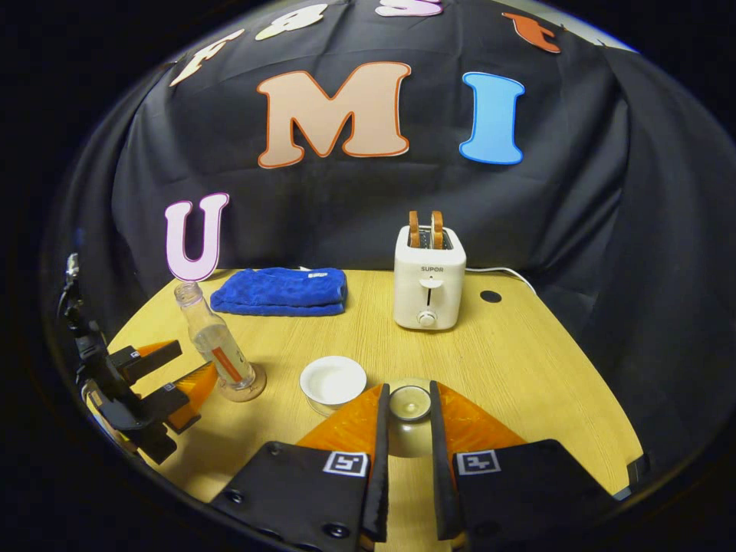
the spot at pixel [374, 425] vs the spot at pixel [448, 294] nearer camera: The spot at pixel [374, 425].
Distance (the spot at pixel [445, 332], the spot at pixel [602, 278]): 57.0 cm.
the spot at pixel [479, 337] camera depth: 41.9 cm.
